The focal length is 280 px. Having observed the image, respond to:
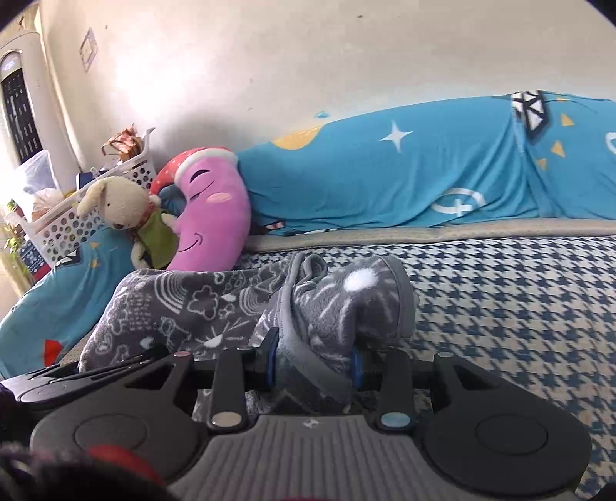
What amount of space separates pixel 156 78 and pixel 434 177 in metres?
0.77

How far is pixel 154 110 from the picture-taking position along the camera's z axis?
0.67 m

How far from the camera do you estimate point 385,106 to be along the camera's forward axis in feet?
1.40

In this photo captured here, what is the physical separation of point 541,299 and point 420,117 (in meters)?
0.29

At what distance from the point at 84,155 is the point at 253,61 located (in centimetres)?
119.7

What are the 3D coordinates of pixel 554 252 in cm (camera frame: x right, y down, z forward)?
(28.5, -1.7, 24.4)

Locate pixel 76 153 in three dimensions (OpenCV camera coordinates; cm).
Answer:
(-126.5, -61.6, 107.1)

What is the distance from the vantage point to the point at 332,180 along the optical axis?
44.6cm

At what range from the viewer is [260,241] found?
527mm

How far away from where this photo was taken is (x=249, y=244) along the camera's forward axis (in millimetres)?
531

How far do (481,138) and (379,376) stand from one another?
1.196ft

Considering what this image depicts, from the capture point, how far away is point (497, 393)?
57 millimetres

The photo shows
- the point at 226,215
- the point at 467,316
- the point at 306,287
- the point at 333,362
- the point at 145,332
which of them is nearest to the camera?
the point at 333,362

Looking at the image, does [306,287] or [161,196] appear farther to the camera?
[161,196]

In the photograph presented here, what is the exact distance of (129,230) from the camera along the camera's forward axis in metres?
0.52

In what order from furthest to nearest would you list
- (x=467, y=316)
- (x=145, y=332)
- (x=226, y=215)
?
(x=226, y=215)
(x=467, y=316)
(x=145, y=332)

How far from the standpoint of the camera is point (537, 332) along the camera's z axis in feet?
0.63

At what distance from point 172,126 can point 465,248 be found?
786 mm

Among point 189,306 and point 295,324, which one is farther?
point 189,306

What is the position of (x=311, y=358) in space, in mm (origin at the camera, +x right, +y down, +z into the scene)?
(1, 34, 104)

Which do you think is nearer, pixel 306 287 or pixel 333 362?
pixel 333 362

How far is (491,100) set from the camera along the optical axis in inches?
11.31

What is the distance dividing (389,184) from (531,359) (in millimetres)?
306
